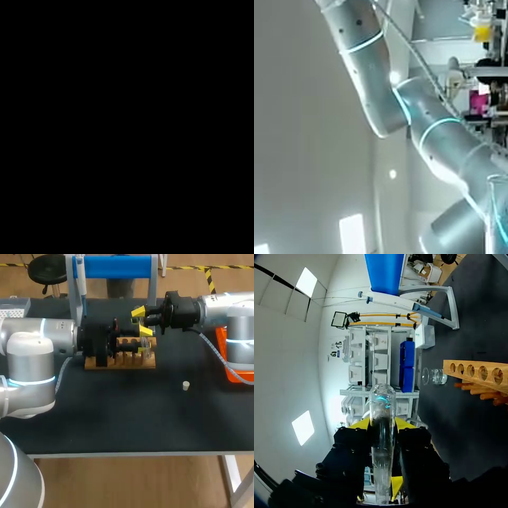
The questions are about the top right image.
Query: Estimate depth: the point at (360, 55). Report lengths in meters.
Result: approximately 0.537 meters
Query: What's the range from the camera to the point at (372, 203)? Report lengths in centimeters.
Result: approximately 394.2 centimeters
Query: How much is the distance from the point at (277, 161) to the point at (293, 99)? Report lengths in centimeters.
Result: approximately 60.6 centimeters
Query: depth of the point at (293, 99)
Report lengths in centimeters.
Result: approximately 246.0 centimeters
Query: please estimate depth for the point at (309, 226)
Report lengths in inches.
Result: approximately 95.9 inches
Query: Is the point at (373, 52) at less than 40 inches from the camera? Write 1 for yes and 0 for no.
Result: 1
